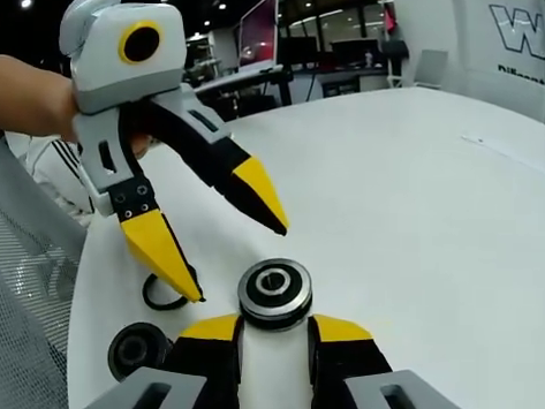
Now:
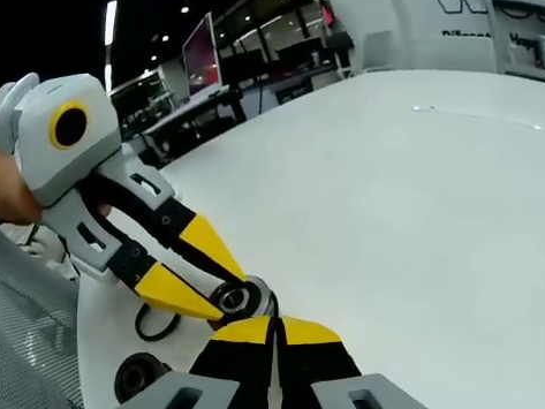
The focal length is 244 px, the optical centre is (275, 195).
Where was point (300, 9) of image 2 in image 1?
[362, 8]
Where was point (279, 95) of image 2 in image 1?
[325, 86]
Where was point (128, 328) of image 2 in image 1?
[134, 290]
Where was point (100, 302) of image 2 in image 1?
[109, 253]
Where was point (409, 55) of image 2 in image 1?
[461, 80]
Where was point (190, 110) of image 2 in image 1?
[237, 80]
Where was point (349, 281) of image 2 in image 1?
[381, 294]
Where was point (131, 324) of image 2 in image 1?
[139, 286]
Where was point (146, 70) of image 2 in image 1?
[197, 34]
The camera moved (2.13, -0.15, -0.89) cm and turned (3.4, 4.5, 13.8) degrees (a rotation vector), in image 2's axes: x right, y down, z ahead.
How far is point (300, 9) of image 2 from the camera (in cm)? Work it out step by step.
In image 1: (362, 8)
Lens distortion: too large to triangulate
Estimated depth ≈ 270.6 cm
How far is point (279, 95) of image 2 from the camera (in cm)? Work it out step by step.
In image 1: (325, 86)
Lens distortion: too large to triangulate
Estimated depth ≈ 191.3 cm
